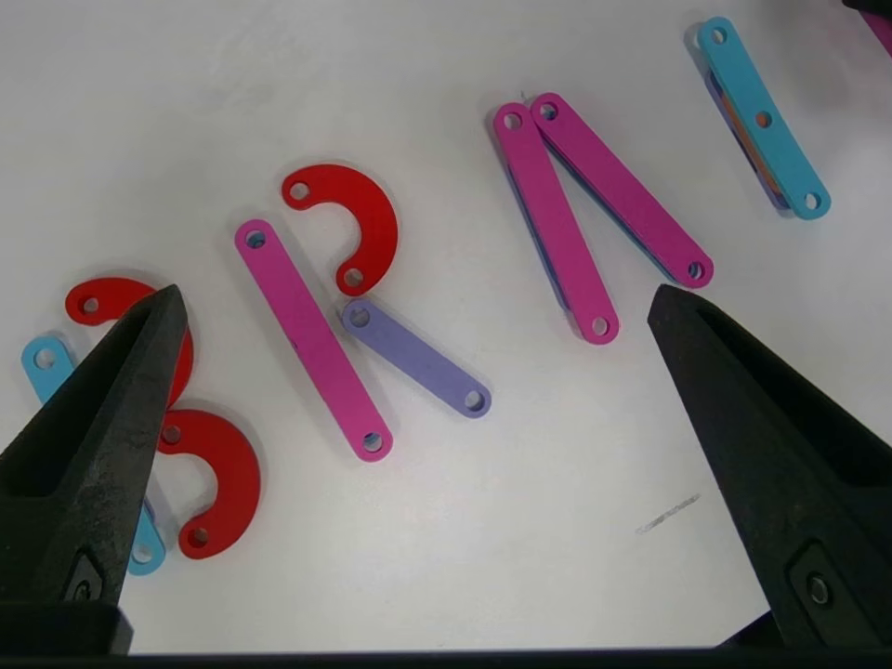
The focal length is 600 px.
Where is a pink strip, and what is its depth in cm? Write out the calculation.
Location: (259, 247)
Endpoints: (246, 223), (381, 458)
Apparent size = sqrt((381 - 246)**2 + (458 - 223)**2) = 271 px
Actual size ~ 13.1 cm
Depth = focal length * actual size / apparent size = 600 * 13.1 / 271 = 29.0 cm
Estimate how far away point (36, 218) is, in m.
0.289
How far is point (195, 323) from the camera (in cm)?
29.4
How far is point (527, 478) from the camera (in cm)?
30.7
